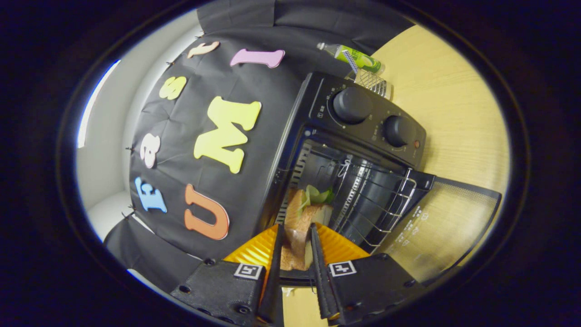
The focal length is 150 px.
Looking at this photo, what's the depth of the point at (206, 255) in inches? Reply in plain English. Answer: By my estimate, the point at (206, 255) is 25.3 inches from the camera.
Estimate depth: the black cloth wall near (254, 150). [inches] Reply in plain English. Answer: Along the camera's viewing axis, the black cloth wall near (254, 150) is 24.0 inches out.
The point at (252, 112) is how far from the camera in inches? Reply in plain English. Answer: Seen from the camera, the point at (252, 112) lies at a depth of 23.4 inches.
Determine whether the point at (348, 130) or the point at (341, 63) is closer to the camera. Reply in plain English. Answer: Comparing the point at (348, 130) with the point at (341, 63), the nearer to the camera is the point at (348, 130).
